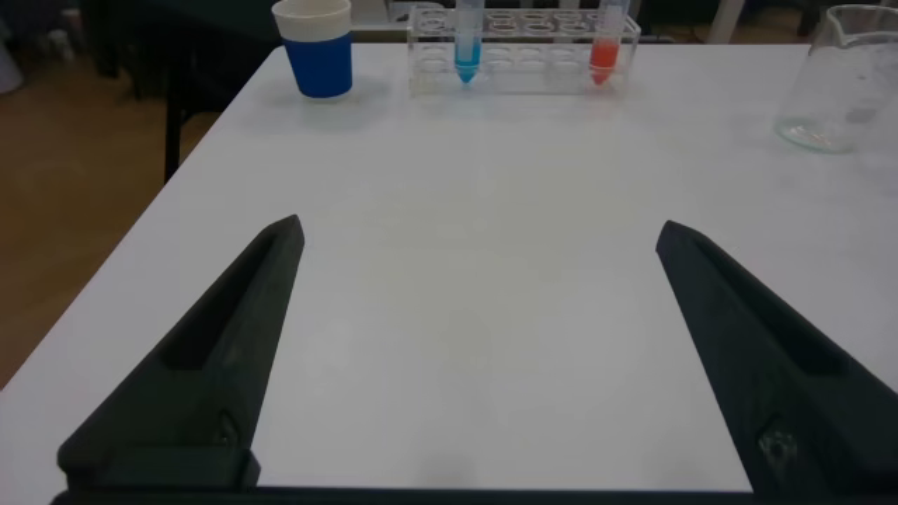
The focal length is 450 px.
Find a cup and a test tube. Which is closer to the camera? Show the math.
Cup: pixel (313, 21), depth ≈ 42.9 cm
Test tube: pixel (604, 56), depth ≈ 47.9 cm
Depths: 42.9 < 47.9
Closer: cup
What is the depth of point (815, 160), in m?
0.411
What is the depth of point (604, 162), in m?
0.410
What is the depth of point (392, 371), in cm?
25.5
